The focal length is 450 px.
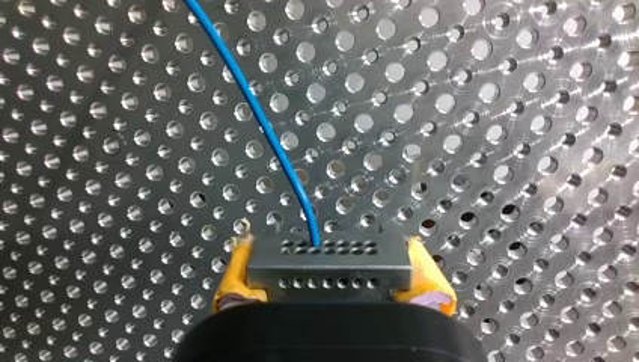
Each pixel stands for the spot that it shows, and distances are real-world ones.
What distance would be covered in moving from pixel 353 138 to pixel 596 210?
123mm

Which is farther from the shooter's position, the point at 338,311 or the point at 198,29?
the point at 198,29

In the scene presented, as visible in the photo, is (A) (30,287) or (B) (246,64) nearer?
(B) (246,64)

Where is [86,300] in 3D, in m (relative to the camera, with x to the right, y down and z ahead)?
(-0.147, 0.067, 0.285)

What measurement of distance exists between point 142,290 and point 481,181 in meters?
0.20

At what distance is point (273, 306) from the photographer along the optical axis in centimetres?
8.4

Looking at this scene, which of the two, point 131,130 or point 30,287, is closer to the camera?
point 131,130

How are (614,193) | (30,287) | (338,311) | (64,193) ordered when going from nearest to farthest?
1. (338,311)
2. (614,193)
3. (64,193)
4. (30,287)

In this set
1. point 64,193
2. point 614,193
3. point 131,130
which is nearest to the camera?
point 614,193

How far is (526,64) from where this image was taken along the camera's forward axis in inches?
8.23

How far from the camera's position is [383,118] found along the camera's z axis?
22.6 cm

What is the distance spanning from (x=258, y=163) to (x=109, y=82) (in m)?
0.09

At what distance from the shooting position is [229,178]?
0.25m

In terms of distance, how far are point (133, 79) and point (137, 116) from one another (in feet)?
0.07

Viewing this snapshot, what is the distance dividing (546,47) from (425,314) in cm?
17.1

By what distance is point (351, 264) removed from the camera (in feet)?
0.37

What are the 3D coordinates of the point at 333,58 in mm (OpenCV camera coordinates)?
(6, -66, 222)

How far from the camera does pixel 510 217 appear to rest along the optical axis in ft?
0.75

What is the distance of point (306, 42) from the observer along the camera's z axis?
0.22 metres

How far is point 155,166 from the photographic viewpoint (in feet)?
0.83

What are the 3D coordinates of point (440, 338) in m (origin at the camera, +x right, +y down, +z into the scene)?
(0.021, 0.026, 0.082)

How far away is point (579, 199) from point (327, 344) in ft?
0.62

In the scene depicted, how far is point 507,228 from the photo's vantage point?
230 millimetres
